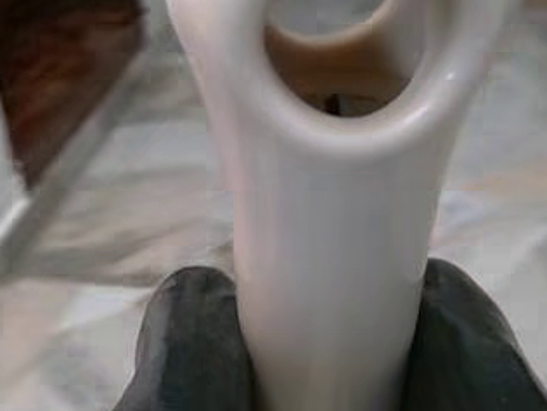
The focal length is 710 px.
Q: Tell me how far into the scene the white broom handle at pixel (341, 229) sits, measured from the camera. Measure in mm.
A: roughly 66 mm
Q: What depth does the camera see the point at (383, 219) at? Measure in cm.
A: roughly 6.6 cm
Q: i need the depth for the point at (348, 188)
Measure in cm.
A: roughly 6.3 cm
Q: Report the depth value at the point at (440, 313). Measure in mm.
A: roughly 85 mm
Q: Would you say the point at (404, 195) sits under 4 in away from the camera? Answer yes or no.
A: yes
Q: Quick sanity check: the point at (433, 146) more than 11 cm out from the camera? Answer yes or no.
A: no
